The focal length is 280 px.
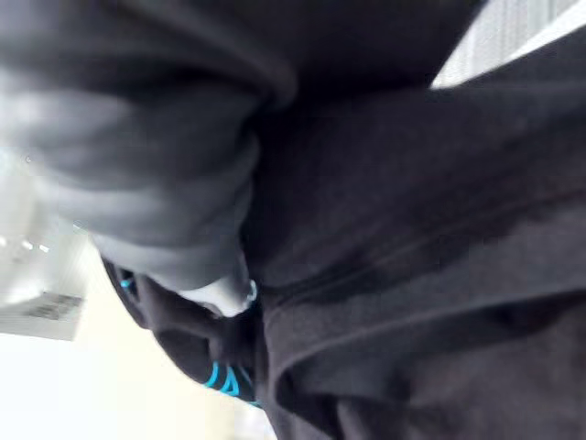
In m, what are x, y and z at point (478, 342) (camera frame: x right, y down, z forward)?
(0.067, 0.040, 0.096)

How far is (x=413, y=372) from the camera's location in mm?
100

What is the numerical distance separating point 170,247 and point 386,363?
86 millimetres

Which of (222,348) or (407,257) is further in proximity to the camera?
(222,348)

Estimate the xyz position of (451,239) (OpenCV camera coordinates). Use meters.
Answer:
(0.046, 0.003, 0.076)

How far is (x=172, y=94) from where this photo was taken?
43 mm

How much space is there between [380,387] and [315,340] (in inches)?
1.57

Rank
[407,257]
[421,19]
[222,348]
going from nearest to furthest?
[421,19] < [407,257] < [222,348]

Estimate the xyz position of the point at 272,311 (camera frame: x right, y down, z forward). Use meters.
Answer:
(-0.004, 0.028, 0.093)

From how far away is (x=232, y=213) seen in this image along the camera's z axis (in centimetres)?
6.9

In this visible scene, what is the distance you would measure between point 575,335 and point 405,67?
0.10 m

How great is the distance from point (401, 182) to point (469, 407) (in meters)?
0.08

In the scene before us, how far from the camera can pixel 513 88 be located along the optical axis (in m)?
0.07

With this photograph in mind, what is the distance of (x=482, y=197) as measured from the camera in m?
0.07

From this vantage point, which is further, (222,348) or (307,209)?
(222,348)

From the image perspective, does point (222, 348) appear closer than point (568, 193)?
No

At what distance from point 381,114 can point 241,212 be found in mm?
45

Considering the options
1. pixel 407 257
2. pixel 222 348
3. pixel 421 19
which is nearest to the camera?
pixel 421 19

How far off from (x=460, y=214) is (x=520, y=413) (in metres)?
0.07

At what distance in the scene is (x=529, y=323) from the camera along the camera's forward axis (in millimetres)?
92

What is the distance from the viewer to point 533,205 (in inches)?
2.82

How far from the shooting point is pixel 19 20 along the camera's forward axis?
0.03 metres

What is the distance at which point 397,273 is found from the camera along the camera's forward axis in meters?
0.08
